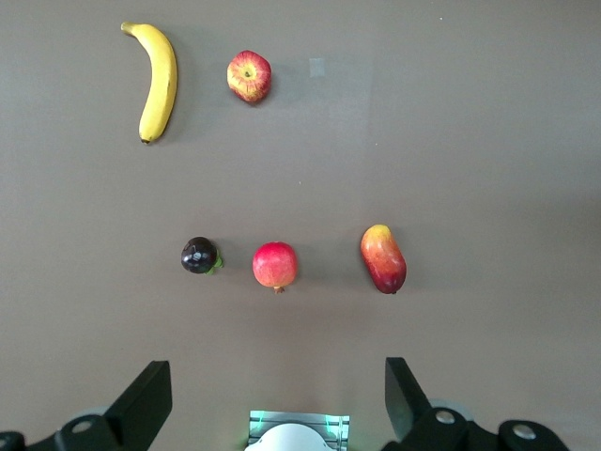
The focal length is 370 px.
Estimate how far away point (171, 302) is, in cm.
67.2
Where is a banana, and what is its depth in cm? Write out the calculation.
Position in the image: (155, 42)
Edge pixels: (145, 24), (163, 130)
Span in the image = √((163 − 145)² + (130 − 24)²) = 108 px
True span ≈ 16.5 cm
Depth = focal length × true span / span in the image = 370 × 16.5 / 108 = 56.5 cm
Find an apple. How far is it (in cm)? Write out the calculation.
Position in the image: (249, 69)
Edge pixels: (232, 59), (267, 93)
Span in the image = √((267 − 232)² + (93 − 59)²) = 49 px
True span ≈ 7.1 cm
Depth = focal length × true span / span in the image = 370 × 7.1 / 49 = 53.6 cm
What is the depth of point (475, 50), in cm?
59.2
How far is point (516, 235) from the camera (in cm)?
64.5
